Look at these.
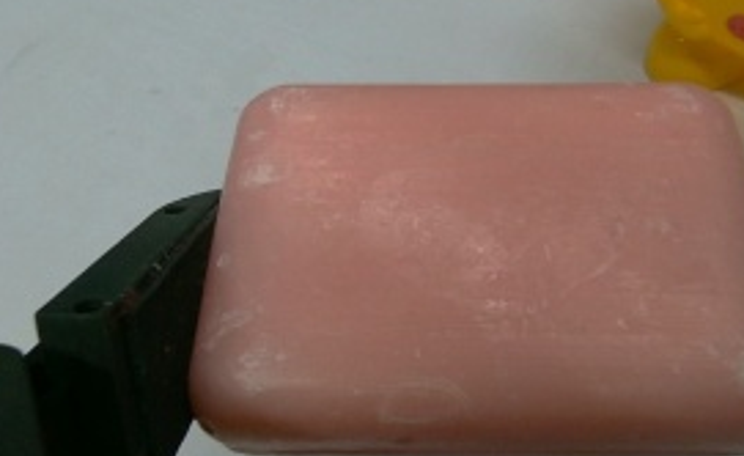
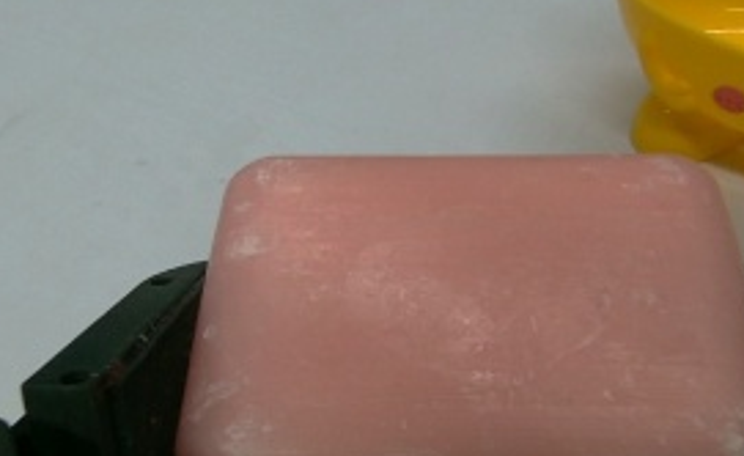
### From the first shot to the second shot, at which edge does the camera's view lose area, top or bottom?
Bottom

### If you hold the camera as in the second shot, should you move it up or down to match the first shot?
Down

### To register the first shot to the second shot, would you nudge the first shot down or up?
Down

